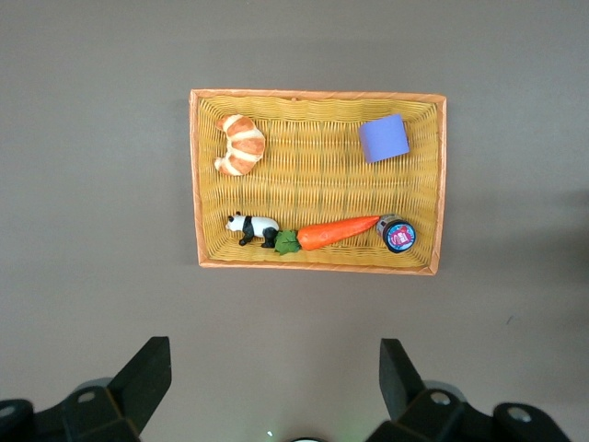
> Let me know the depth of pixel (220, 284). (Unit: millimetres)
About 666 mm.
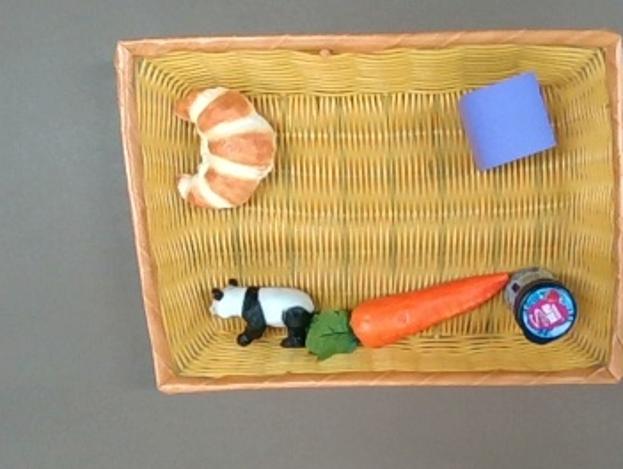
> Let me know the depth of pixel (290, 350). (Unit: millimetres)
About 609 mm.
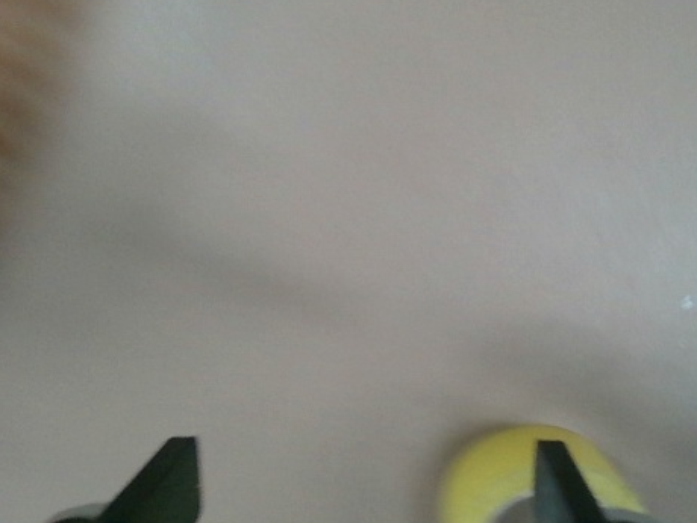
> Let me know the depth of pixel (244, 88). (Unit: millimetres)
About 340 mm.
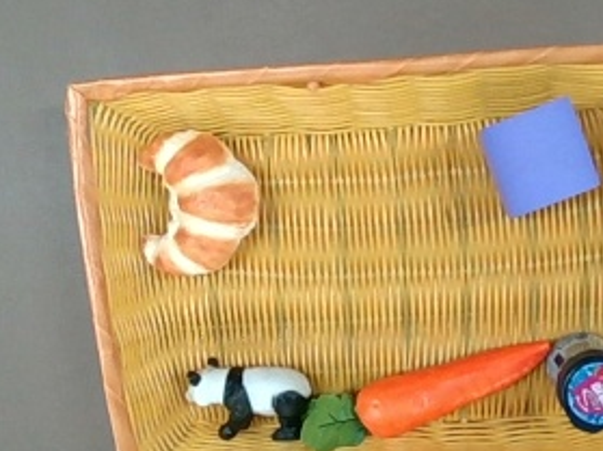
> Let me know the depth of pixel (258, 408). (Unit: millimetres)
About 597 mm.
